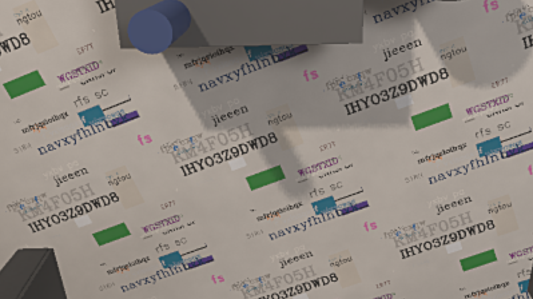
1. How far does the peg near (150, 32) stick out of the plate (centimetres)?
6
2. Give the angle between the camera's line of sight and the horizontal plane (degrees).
68
